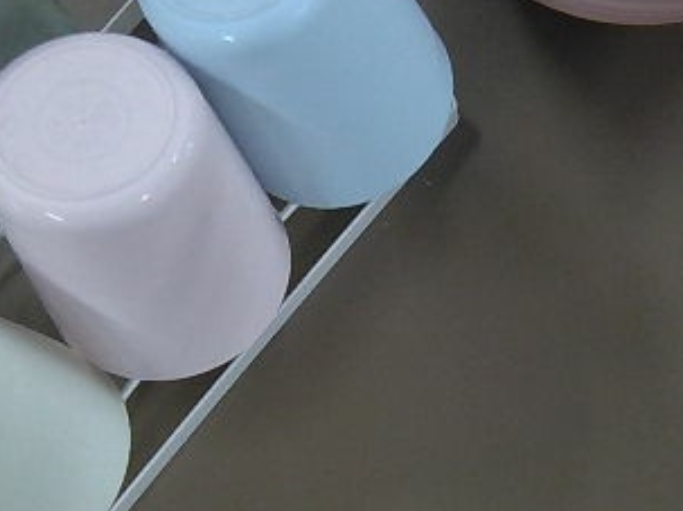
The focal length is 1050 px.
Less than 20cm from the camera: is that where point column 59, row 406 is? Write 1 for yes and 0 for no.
0
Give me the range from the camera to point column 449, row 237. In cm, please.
40.9cm
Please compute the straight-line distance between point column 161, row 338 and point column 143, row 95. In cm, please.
7.0cm
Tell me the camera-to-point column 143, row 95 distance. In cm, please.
26.9cm
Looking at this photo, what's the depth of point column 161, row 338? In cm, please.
30.2cm
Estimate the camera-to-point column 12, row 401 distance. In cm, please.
27.4cm
